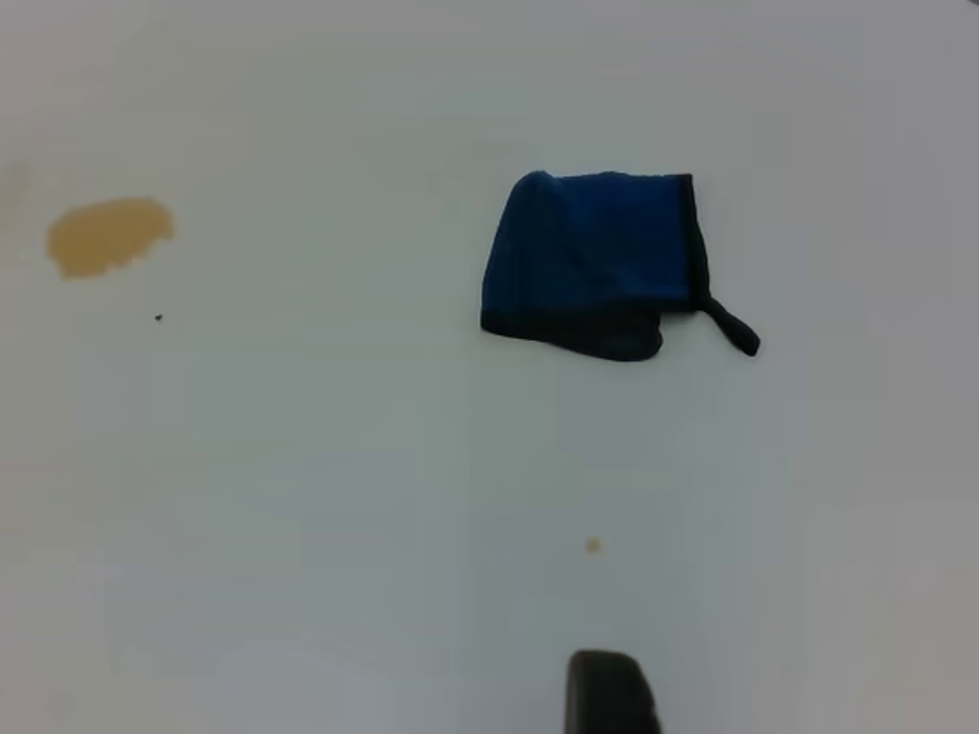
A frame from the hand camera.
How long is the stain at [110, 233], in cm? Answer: 7.4 cm
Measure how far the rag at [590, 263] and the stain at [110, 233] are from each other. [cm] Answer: 27.6 cm
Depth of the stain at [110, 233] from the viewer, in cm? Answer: 62.5 cm
